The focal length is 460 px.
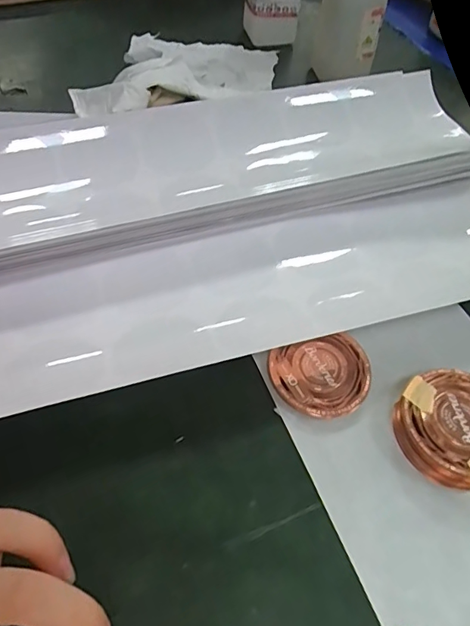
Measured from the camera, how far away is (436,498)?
0.258 metres

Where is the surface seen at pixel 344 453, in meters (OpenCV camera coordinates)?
(0.061, 0.077, 0.268)

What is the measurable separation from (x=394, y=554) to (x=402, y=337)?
0.415ft

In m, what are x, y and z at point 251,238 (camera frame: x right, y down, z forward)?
(0.012, -0.056, 0.342)

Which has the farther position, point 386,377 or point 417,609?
point 386,377

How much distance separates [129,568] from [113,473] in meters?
0.044

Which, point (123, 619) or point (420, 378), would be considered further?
point (420, 378)

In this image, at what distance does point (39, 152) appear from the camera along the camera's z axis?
31.8 cm

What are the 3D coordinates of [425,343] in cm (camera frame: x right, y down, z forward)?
(12.5, 1.9, 30.9)

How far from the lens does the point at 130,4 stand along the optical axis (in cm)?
56.1

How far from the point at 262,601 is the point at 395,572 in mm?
66

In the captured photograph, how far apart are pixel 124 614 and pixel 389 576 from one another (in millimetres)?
126

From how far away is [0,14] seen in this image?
56.1 centimetres

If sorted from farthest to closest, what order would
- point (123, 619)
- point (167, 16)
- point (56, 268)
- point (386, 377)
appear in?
point (167, 16), point (56, 268), point (386, 377), point (123, 619)

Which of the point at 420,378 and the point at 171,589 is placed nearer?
the point at 171,589

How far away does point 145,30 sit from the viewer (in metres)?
0.519

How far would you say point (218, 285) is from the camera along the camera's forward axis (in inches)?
12.69

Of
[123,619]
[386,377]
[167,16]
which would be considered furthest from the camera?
[167,16]

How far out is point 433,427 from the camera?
257 mm

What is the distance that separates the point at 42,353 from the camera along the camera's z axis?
0.277 m

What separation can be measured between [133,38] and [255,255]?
35.1cm

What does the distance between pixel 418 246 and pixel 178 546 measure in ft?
0.850

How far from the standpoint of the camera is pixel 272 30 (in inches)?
19.65
